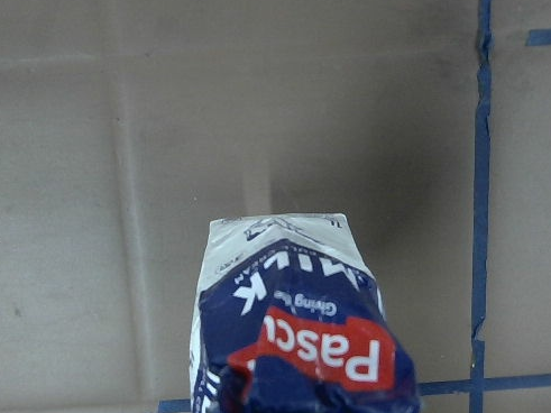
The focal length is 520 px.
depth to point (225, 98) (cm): 33.5
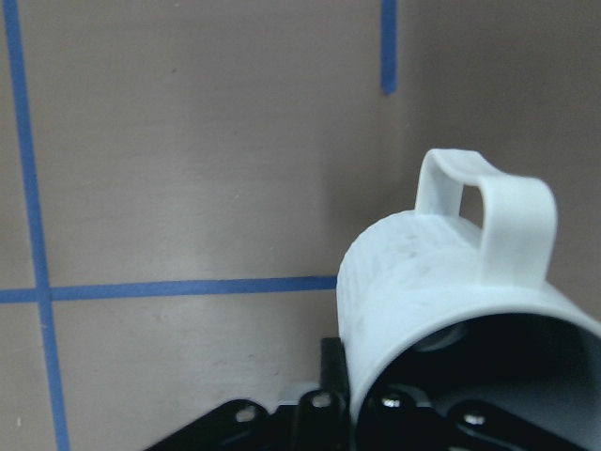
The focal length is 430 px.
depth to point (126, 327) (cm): 30.7
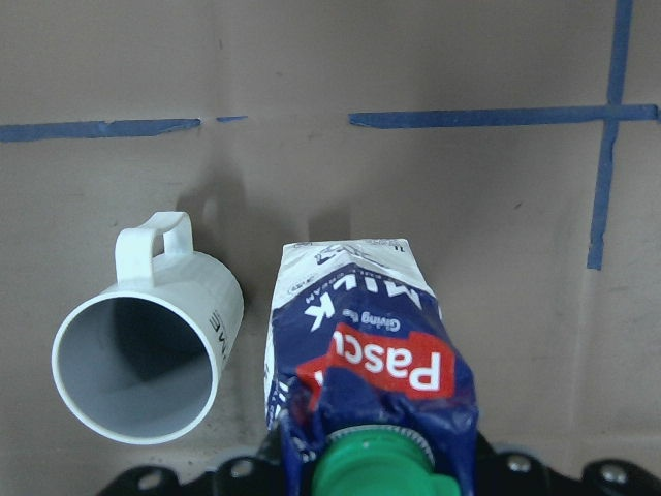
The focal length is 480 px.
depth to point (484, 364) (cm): 34.3
